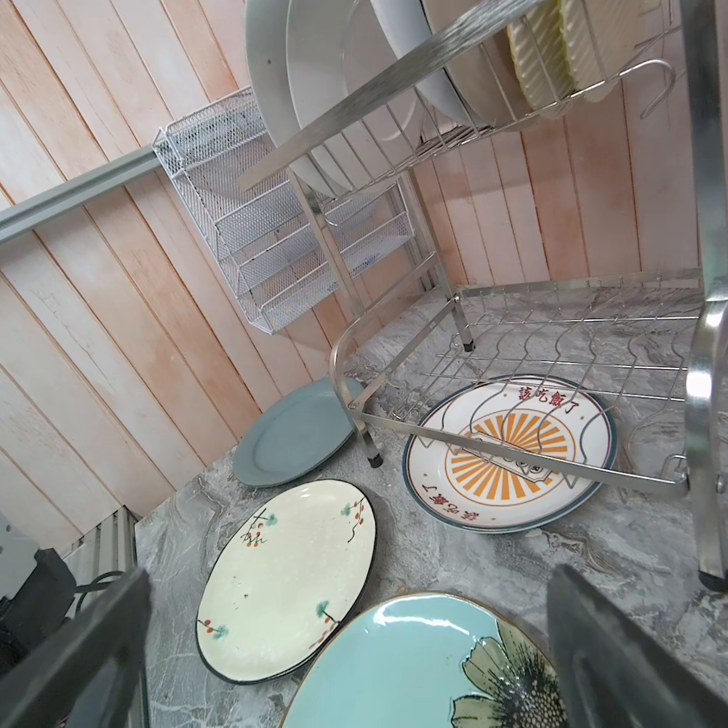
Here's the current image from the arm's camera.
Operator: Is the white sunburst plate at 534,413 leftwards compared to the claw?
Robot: No.
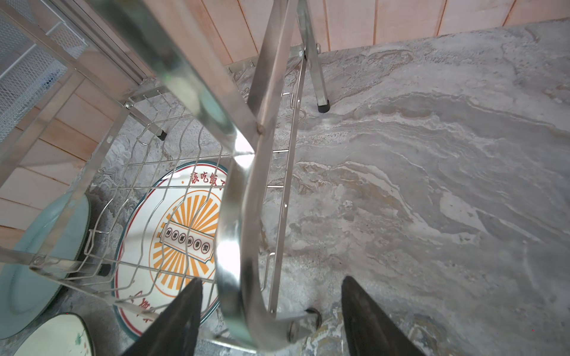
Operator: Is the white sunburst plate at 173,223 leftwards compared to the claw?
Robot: Yes.
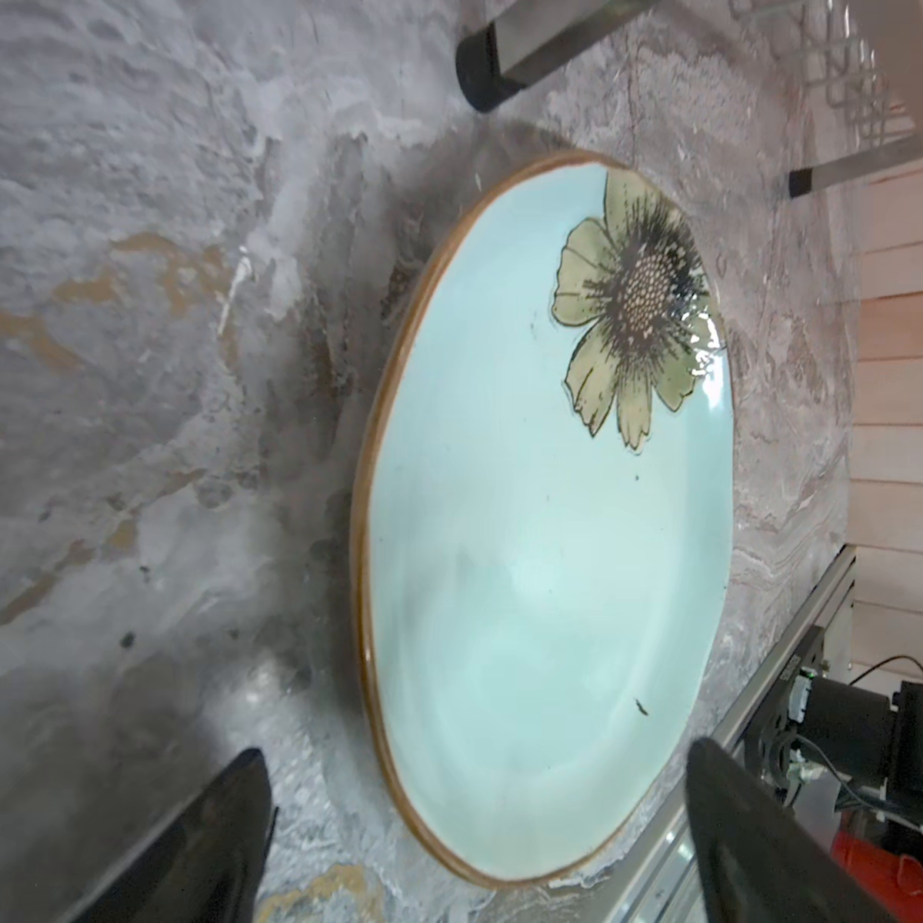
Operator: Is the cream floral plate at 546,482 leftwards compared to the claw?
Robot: No.
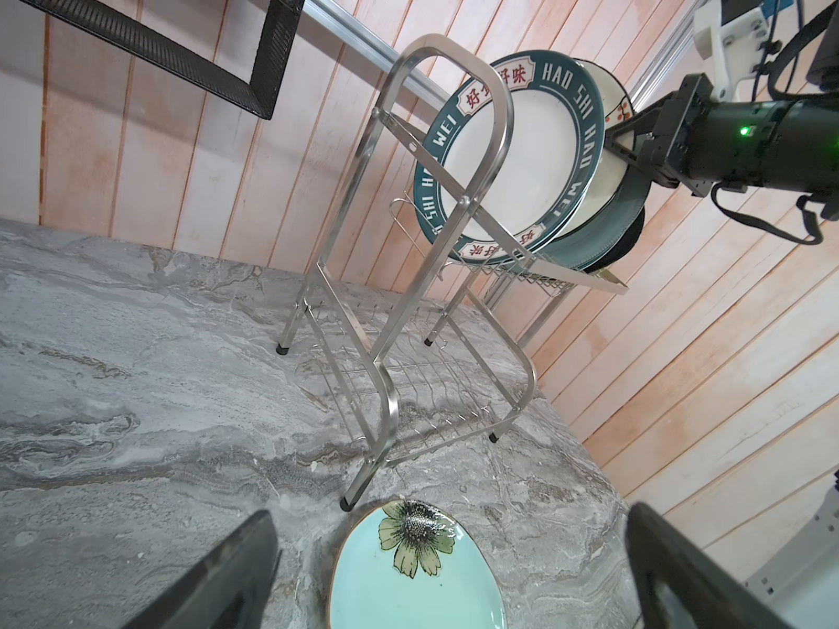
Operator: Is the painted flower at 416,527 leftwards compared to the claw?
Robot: Yes.
